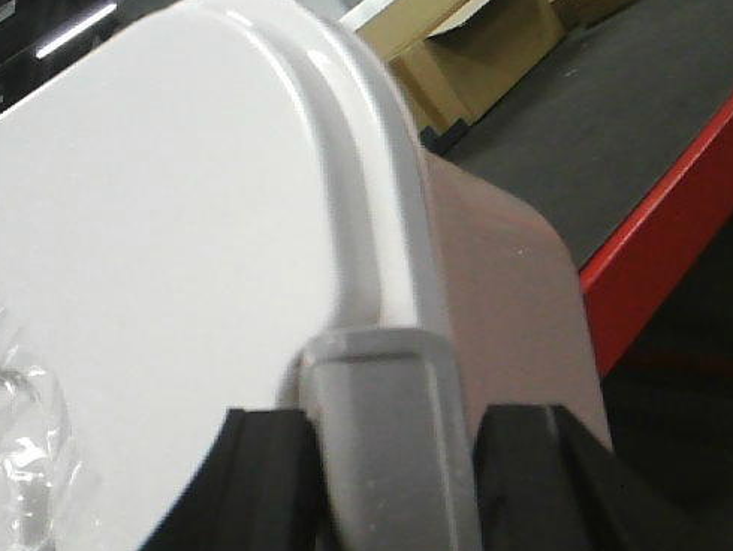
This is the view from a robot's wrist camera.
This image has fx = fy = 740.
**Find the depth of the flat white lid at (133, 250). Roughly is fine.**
15 cm

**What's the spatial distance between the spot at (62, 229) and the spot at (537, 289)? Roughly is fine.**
11 cm

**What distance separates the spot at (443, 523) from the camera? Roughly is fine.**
10 cm

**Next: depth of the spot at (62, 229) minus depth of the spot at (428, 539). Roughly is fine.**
7 cm

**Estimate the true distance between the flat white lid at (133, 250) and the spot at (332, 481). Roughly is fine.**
8 cm

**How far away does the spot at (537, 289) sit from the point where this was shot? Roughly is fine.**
17 cm

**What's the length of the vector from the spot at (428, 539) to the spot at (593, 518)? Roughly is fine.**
2 cm

